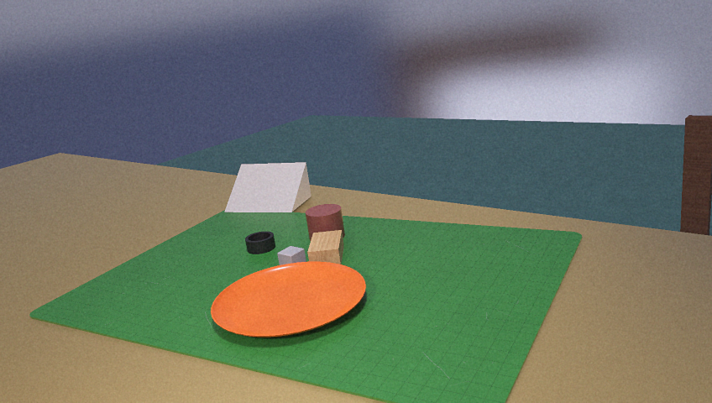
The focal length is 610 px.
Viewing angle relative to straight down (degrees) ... 72
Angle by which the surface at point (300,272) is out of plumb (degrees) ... 67
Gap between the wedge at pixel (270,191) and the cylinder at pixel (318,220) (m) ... 0.113
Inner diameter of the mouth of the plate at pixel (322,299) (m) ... 0.162
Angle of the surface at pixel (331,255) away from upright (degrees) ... 0
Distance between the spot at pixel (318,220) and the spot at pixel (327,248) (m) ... 0.076
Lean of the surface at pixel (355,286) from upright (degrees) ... 64
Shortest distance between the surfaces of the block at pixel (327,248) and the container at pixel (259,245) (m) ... 0.060
